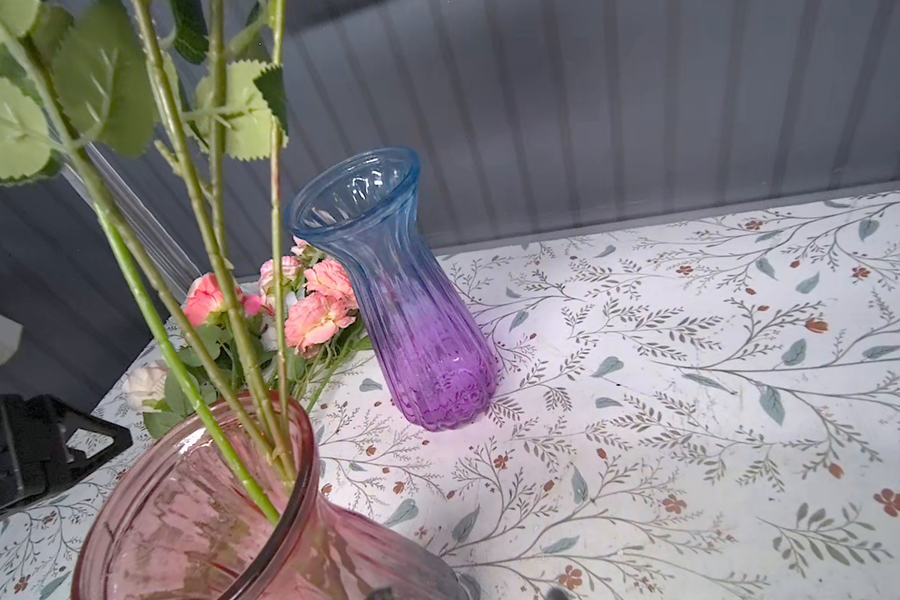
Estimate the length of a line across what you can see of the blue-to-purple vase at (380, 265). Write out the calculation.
Physical size ≈ 22.4 cm
Edge pixels: (341, 162), (442, 428)
Size in the image = √((442 − 341)² + (428 − 162)²) = 285 px
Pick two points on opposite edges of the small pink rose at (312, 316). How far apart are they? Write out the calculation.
Physical size ≈ 5.1 cm
Edge pixels: (303, 299), (327, 341)
Size in the image = √((327 − 303)² + (341 − 299)²) = 48 px
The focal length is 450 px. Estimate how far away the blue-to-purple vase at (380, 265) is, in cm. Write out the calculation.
Distance = focal length × physical size / size in the image = 450 × 22.4 / 285 = 35.4 cm
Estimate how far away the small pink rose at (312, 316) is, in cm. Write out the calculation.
Distance = focal length × physical size / size in the image = 450 × 5.1 / 48 = 47.8 cm
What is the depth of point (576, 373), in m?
0.427
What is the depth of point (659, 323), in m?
0.435
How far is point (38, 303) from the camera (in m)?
0.645
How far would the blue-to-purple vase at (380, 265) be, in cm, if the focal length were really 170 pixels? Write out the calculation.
Distance = focal length × physical size / size in the image = 170 × 22.4 / 285 = 13.4 cm
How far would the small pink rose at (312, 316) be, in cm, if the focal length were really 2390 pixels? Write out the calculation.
Distance = focal length × physical size / size in the image = 2390 × 5.1 / 48 = 253.9 cm
